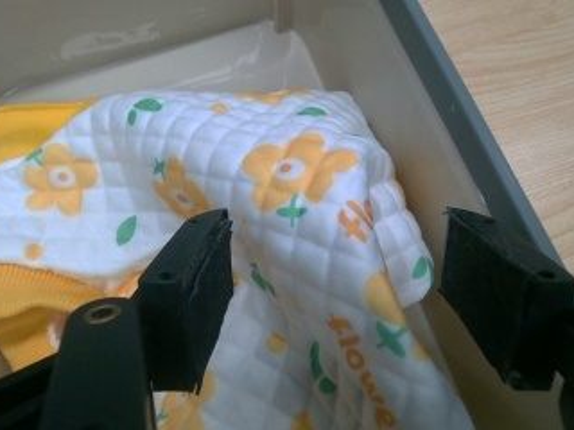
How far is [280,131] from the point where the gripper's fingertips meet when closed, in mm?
36

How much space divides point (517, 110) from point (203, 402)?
0.21m

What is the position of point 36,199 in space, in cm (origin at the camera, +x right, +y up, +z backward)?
(-10.0, 0.6, -15.8)

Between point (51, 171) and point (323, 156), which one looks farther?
point (51, 171)

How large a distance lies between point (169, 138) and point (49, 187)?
2.58 inches

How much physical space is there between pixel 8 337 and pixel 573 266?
25.3 cm

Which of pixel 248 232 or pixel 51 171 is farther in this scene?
pixel 51 171

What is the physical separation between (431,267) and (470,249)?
0.125ft

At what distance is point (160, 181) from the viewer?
0.13 metres

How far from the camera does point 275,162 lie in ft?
0.35

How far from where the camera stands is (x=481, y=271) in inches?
3.15

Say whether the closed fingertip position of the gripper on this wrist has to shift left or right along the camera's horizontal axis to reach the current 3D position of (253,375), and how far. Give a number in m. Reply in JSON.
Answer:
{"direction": "left", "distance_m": 0.023}

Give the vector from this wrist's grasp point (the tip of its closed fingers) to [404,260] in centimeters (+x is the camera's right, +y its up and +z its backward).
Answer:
(2.2, -0.6, -0.2)

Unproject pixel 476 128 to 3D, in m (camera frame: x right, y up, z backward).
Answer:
(0.053, 0.024, -0.107)

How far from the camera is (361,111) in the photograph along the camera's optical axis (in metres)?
0.17

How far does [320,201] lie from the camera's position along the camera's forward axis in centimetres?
9.7

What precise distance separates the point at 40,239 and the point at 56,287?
21 millimetres

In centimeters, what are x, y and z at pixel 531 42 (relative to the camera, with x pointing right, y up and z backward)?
(14.3, 10.1, -22.1)

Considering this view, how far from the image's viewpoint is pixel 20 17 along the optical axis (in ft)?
0.57

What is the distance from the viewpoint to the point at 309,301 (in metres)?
0.10

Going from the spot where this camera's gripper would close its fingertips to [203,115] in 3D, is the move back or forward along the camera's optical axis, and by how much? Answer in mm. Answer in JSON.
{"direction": "forward", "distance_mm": 19}

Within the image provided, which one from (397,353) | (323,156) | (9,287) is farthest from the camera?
(9,287)

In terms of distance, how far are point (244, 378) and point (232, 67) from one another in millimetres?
162

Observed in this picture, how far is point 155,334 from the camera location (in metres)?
0.07

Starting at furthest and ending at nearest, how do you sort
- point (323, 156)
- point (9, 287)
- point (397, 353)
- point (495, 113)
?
point (495, 113) → point (9, 287) → point (323, 156) → point (397, 353)

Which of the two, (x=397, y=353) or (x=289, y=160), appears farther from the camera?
(x=289, y=160)

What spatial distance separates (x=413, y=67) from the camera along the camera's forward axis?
12.4cm
